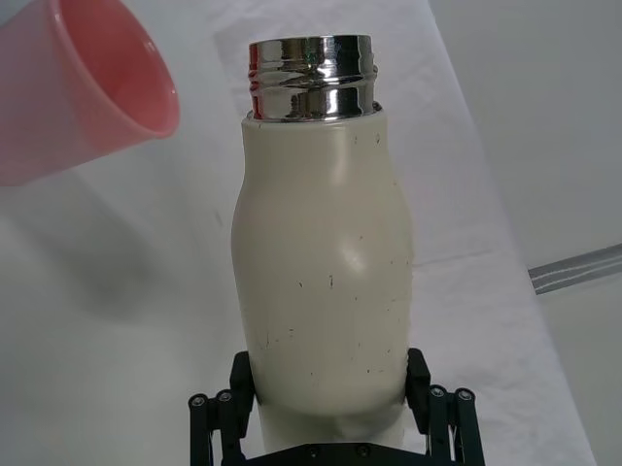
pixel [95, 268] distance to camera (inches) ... 8.5
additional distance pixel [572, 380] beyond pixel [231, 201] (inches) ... 10.8
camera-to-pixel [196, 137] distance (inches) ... 15.6
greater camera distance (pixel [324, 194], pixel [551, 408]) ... pixel [551, 408]
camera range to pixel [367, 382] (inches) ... 5.6
